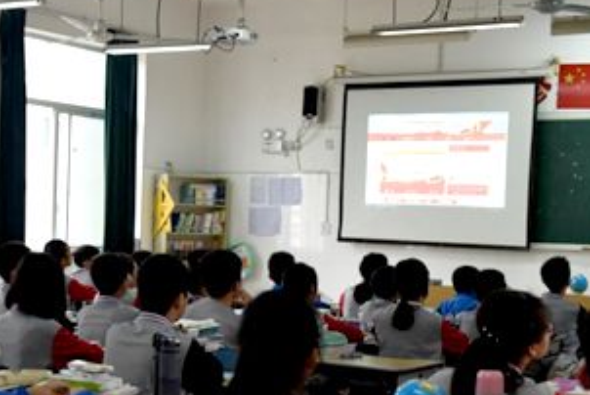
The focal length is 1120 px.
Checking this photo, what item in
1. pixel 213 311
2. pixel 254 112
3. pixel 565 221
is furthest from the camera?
pixel 254 112

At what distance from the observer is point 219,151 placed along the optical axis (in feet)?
39.7

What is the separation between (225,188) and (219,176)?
0.15 m

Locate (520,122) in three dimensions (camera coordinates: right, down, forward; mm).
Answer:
(2026, -670, 10219)

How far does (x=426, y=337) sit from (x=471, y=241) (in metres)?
4.52

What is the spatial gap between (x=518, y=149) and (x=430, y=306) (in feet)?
5.60

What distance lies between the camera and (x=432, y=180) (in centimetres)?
1074

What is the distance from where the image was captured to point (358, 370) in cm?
538

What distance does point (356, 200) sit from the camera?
36.6 feet

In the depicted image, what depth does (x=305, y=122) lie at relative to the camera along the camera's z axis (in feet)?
37.8

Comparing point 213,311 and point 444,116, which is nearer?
point 213,311

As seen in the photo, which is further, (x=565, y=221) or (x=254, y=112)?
(x=254, y=112)

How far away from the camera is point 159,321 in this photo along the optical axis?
4.39 metres

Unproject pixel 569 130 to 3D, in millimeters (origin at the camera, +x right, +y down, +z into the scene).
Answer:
(2427, -590, 10071)

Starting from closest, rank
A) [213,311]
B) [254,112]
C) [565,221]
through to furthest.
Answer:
[213,311] → [565,221] → [254,112]

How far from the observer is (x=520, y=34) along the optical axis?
10.3 metres

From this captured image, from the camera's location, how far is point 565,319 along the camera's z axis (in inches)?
270

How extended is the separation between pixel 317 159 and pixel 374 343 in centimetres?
534

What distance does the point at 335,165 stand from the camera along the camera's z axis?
11335 mm

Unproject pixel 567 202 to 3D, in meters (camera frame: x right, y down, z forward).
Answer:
(2.42, 0.05, 10.05)

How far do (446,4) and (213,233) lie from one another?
3.37m

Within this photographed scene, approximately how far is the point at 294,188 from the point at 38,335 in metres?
6.99
